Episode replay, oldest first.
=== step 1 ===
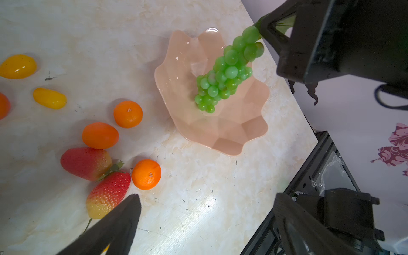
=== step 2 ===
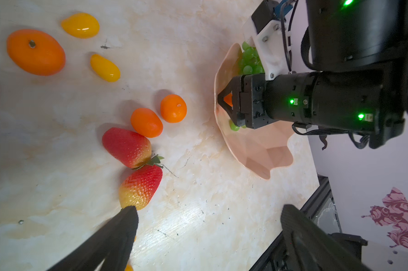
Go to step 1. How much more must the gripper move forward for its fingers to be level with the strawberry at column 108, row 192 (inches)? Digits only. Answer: 2.6
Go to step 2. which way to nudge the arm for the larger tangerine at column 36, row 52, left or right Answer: left
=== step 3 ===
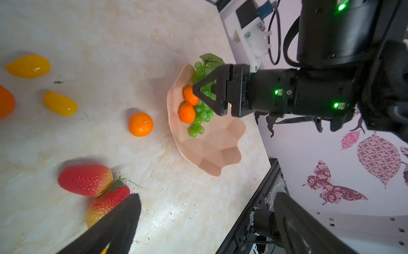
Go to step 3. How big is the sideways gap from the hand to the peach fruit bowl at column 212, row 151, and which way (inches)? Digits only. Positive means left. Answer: -0.8
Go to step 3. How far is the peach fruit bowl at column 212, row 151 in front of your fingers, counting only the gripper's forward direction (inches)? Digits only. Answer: 9.2
